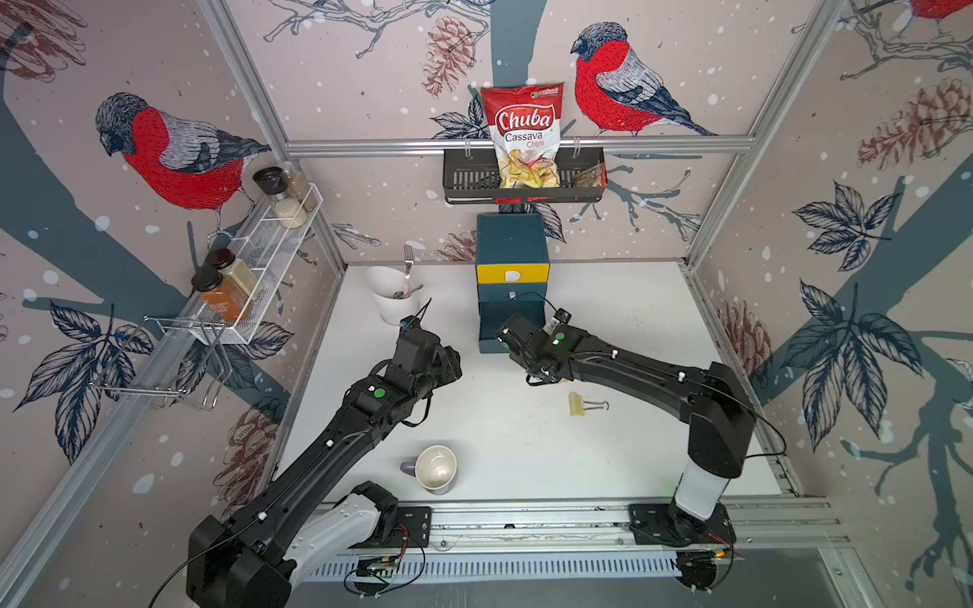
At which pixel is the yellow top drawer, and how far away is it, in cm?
(515, 273), 93.7 cm
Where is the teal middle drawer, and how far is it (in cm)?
(531, 291), 100.7 cm
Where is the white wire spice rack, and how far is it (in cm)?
(270, 244), 84.2 cm
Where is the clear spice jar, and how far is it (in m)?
(299, 188), 0.866 m
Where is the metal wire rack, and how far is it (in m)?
(162, 354), 0.596 m
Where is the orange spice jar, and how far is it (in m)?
(228, 302), 0.654 m
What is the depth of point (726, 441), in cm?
45.0
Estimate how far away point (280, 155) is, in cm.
93.7
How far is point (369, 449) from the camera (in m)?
0.51
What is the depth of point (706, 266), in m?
1.24
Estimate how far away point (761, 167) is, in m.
0.95
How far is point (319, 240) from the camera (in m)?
1.16
